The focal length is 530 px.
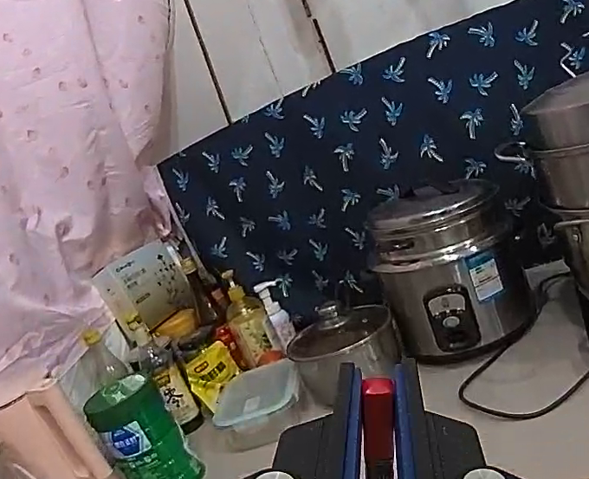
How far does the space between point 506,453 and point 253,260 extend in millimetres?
821

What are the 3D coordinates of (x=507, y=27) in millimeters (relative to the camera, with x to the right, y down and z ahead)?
(381, -397, 883)

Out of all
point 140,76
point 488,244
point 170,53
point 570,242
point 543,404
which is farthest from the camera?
point 170,53

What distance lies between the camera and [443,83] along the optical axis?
37.77 inches

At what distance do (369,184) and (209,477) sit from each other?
2.108 feet

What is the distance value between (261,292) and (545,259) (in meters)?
0.608

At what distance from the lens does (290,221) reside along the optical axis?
47.30 inches

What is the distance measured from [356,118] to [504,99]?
29.4 centimetres

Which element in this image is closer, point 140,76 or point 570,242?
point 570,242

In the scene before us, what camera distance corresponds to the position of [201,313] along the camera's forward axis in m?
1.131

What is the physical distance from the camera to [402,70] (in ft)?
3.224

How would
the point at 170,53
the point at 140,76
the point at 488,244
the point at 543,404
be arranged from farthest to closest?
the point at 170,53 → the point at 140,76 → the point at 488,244 → the point at 543,404

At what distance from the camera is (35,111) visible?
0.972 meters

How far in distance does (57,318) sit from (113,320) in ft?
0.615

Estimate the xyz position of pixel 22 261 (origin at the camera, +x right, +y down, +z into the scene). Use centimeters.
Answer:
(-49.7, 3.7, 88.6)

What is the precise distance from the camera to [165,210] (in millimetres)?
1285

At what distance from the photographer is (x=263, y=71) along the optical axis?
121.1 cm

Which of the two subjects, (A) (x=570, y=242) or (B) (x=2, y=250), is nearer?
(A) (x=570, y=242)

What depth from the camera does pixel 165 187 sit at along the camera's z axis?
4.198 feet

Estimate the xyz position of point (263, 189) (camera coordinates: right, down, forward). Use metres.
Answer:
(-0.069, -0.111, 1.188)

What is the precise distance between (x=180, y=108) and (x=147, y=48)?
7.43 inches

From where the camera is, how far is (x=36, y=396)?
0.638 metres
